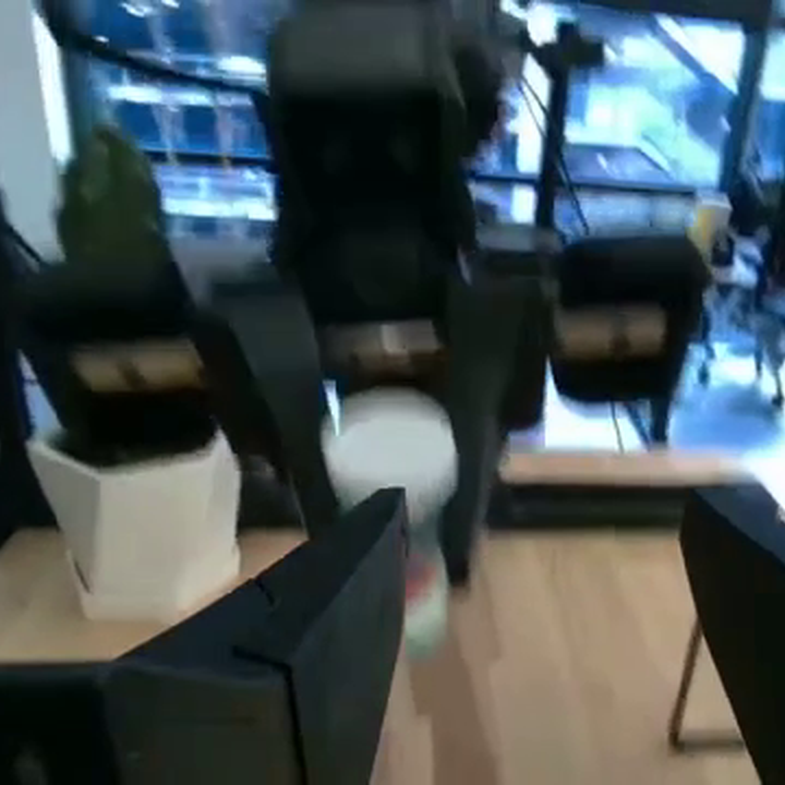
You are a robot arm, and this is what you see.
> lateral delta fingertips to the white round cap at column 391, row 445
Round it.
left by 3 cm
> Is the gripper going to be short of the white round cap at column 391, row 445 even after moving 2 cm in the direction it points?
yes
